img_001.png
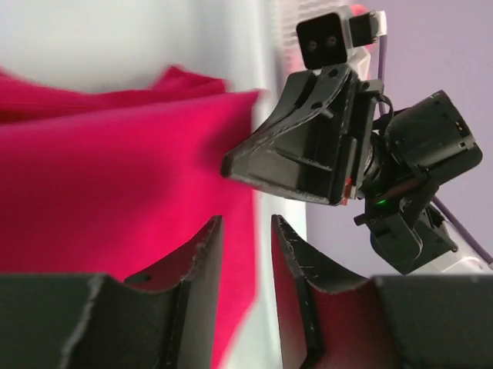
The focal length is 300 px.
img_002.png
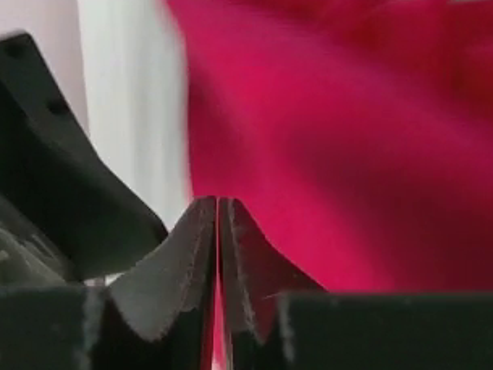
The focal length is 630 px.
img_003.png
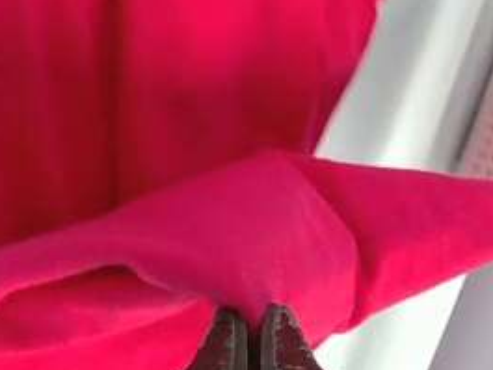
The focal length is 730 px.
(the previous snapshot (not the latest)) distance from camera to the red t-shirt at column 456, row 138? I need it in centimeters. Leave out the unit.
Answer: 14.6
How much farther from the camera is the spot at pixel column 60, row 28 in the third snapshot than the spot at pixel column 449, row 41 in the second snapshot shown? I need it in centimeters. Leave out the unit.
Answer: 7.6
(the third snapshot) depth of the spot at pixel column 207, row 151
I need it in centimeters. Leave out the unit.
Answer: 28.2
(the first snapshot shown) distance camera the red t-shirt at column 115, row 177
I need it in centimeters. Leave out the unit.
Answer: 14.9
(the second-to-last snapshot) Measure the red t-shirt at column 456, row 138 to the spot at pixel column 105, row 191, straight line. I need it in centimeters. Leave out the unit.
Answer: 13.4
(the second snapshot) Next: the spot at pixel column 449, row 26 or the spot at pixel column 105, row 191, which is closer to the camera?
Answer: spot at pixel column 449, row 26
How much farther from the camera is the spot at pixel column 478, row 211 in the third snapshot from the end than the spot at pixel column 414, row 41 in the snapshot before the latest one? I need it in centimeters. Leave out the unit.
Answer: 45.3
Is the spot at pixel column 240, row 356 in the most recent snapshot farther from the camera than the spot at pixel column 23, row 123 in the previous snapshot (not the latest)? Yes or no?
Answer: No.
